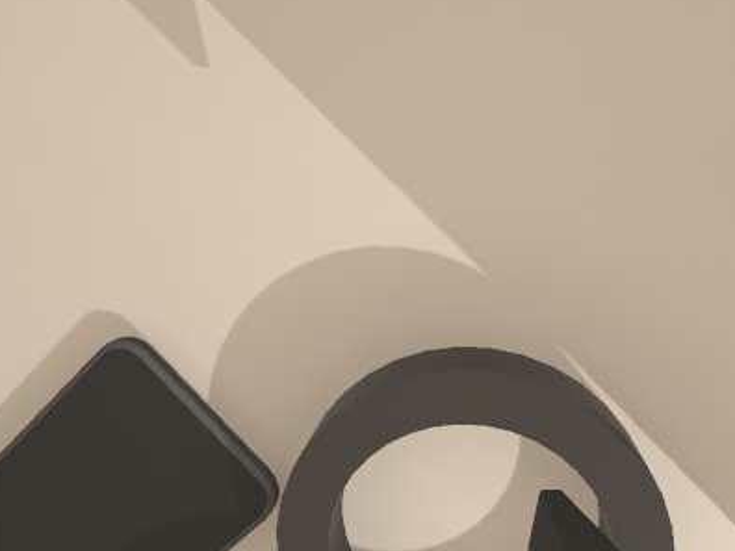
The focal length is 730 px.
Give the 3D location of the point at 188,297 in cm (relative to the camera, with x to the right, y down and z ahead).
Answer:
(-5.4, 0.7, 21.6)

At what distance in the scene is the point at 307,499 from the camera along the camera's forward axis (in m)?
0.195

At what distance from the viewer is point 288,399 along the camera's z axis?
8.54 inches

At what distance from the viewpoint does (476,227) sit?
0.663 feet

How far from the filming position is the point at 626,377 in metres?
0.203

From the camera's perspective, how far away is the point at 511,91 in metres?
0.196

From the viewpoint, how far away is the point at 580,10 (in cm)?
19.1

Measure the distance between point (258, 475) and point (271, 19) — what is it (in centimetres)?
13.0

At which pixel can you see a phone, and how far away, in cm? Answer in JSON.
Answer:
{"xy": [103, 525], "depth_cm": 22.3}

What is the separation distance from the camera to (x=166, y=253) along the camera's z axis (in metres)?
0.215

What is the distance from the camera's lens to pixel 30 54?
8.34 inches

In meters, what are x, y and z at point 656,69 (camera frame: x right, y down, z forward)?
(0.073, -0.052, 0.191)
